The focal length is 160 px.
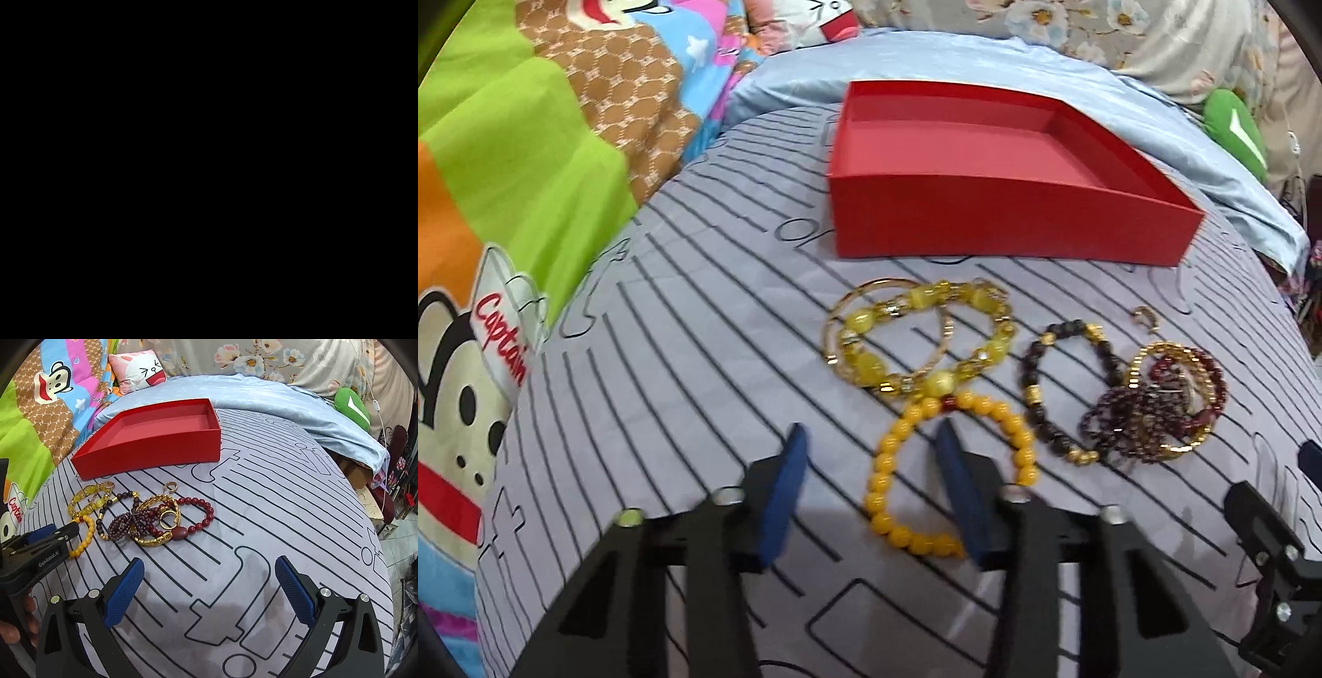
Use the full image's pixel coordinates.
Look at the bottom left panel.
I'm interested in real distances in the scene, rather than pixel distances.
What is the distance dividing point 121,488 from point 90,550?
0.097m

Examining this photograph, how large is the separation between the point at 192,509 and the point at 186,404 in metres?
0.323

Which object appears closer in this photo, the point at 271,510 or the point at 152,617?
the point at 152,617

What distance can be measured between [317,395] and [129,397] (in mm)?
1239

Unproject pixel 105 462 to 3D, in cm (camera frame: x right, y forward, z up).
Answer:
(-15.7, 19.8, 7.8)

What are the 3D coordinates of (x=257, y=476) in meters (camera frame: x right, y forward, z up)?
(0.063, 0.206, 0.050)

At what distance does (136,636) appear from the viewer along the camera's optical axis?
0.310ft

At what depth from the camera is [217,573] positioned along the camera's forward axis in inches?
5.21

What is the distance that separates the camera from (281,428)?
33.0 cm

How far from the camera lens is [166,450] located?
7.87 inches

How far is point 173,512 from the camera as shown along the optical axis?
6.57 inches

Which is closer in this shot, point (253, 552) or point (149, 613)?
point (149, 613)

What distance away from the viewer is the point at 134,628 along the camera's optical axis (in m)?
0.099

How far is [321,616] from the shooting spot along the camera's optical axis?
0.153ft

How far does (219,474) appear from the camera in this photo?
0.210 meters

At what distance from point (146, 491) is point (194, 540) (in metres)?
0.096

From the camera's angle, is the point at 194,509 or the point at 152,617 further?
the point at 194,509

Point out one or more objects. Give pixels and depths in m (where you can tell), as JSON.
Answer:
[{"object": "red bead bracelet", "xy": [206, 511]}, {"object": "yellow bead bracelet", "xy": [86, 540]}, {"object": "yellow stone bracelet", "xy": [79, 498]}, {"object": "light blue blanket", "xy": [261, 399], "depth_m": 0.425}, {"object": "empty red box", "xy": [146, 454], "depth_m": 0.201}]
